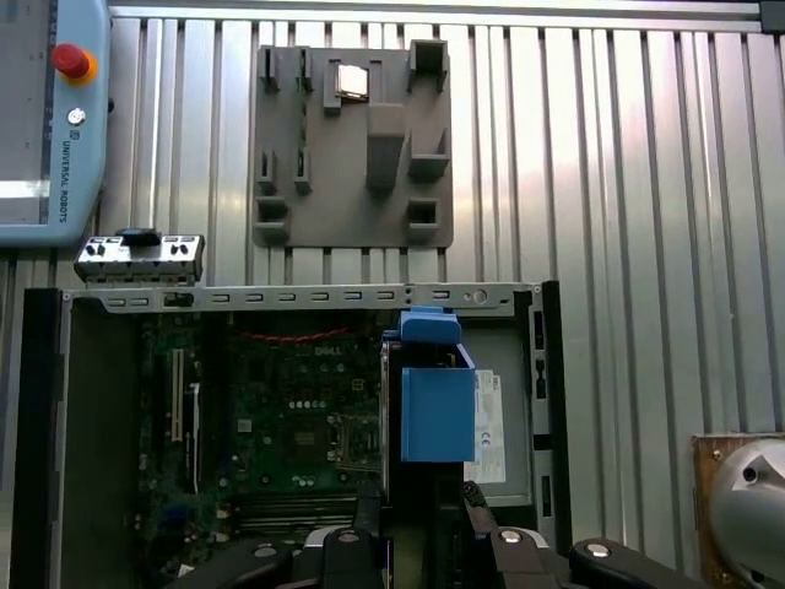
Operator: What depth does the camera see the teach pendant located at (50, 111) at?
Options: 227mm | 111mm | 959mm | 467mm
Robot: 467mm
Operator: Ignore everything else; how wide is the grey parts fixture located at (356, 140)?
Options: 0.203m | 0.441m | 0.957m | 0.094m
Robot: 0.203m
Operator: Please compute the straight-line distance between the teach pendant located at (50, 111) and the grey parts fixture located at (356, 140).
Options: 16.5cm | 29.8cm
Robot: 29.8cm
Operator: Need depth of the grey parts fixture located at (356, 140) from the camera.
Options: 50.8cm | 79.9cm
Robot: 50.8cm
